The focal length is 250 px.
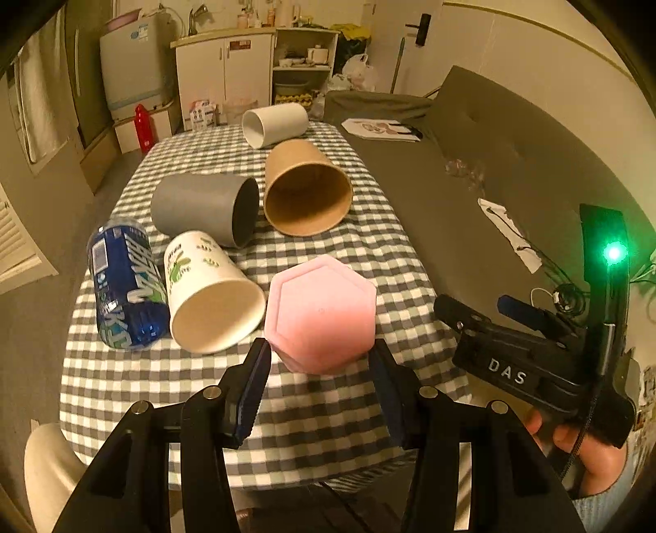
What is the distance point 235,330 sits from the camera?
190 millimetres

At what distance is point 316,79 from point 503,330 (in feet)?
7.55

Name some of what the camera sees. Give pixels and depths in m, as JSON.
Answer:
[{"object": "pink hexagonal cup", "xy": [322, 314], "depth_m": 0.110}, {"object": "blue can", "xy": [125, 283], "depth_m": 0.139}, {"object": "grey cup", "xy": [205, 207], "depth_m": 0.198}, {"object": "brown paper cup", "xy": [308, 193], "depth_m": 0.302}, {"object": "white printed paper cup", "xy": [209, 295], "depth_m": 0.147}, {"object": "checked table", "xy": [312, 418], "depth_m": 0.163}]

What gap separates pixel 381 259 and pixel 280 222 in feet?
0.37

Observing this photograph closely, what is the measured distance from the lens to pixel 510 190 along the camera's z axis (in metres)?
0.67

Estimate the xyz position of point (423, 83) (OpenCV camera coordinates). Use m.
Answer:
(0.632, -1.183, 1.073)

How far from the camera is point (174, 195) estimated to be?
0.20 metres

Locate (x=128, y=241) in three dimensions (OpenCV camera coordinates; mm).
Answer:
(-158, -32, 164)

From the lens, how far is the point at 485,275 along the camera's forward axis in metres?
0.55

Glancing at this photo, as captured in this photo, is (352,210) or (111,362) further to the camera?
(352,210)

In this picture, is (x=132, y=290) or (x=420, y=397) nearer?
(x=420, y=397)

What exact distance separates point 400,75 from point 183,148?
166.1 centimetres

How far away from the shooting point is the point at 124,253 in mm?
155

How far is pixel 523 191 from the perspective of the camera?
622mm

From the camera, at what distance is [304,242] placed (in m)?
0.26

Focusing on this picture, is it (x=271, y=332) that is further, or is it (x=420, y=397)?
(x=271, y=332)

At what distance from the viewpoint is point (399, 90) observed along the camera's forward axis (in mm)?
1313

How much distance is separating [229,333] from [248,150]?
323 mm
